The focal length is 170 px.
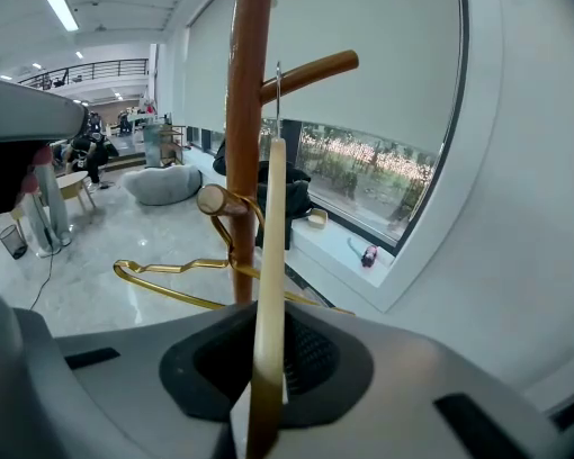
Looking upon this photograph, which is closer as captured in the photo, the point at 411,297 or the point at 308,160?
the point at 411,297

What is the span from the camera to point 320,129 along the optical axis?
102.4cm

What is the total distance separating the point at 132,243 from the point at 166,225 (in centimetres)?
34.6

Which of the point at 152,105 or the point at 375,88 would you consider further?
the point at 152,105

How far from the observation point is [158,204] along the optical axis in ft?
5.02

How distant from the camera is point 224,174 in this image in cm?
145.8

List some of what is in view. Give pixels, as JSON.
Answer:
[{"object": "pale wooden clothes hanger", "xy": [268, 263]}]

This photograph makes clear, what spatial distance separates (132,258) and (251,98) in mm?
1463

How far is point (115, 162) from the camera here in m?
2.24

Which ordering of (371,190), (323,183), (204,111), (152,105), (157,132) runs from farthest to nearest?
1. (152,105)
2. (157,132)
3. (204,111)
4. (323,183)
5. (371,190)

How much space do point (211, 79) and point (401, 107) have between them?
6.678 feet

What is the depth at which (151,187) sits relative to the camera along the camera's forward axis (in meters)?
1.35

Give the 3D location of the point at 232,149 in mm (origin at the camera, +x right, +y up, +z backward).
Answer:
(-49, 73, -138)

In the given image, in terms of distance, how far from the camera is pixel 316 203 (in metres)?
1.13

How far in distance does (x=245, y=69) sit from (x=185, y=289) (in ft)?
3.70

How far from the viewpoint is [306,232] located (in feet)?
3.02

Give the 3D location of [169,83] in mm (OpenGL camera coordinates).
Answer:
(-2128, 2704, -2052)

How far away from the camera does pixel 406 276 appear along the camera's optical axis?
56.7 cm
